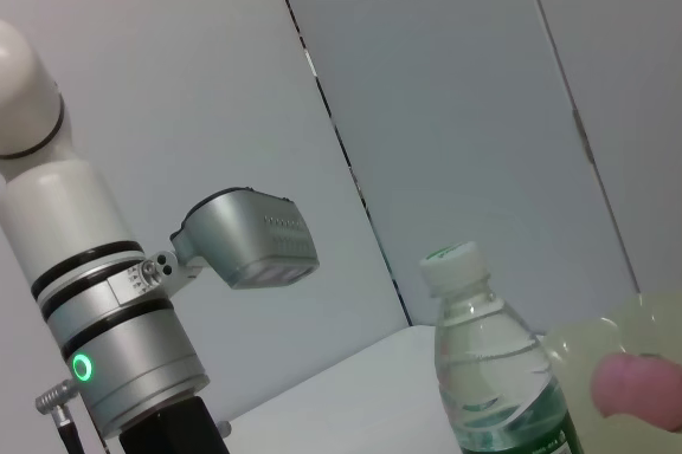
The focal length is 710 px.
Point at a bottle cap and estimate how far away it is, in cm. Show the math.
Location: (452, 268)
Edges: (424, 279), (481, 256)
Size in pixels = √((481 − 424)² + (279 − 256)²) = 61 px
Physical size ≈ 3.1 cm
Distance = focal length × physical size / size in pixels = 710 × 3.1 / 61 = 36.1 cm
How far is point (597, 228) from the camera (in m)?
0.626
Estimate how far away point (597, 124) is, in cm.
58.4
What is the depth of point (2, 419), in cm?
75.9
